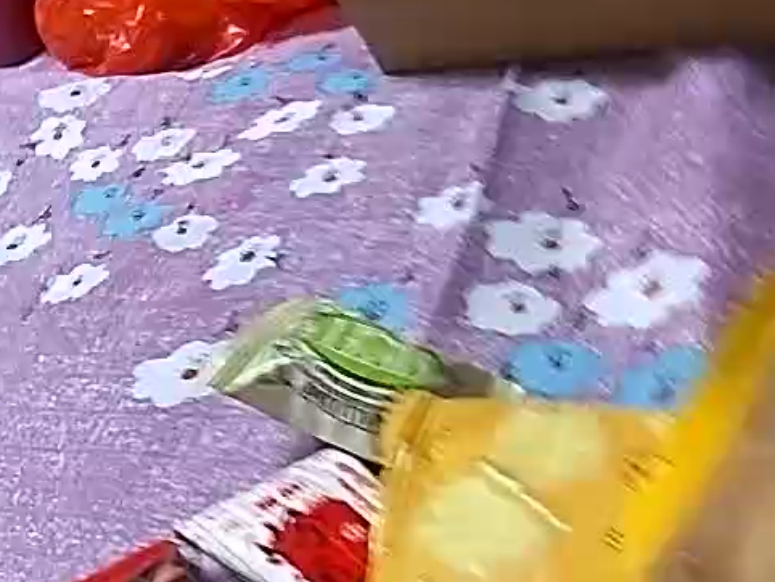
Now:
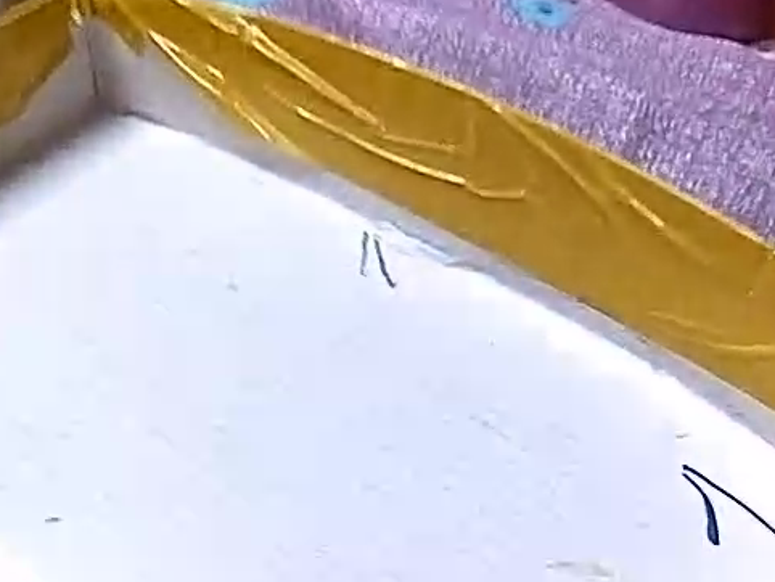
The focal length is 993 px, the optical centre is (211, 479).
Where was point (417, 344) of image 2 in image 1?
out of view
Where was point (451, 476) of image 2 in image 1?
out of view
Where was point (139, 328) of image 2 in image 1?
out of view
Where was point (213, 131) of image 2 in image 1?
out of view
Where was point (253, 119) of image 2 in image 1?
out of view
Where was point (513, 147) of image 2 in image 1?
out of view
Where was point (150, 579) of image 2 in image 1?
out of view
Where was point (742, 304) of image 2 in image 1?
out of view
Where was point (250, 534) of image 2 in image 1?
out of view
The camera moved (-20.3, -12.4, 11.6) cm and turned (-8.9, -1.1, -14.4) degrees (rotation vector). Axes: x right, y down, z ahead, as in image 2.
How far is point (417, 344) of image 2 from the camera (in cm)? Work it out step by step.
In image 1: out of view, so can't triangulate
Estimated depth ≈ 20.6 cm
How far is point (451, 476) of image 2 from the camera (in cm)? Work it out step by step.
In image 1: out of view, so can't triangulate
Estimated depth ≈ 18.6 cm
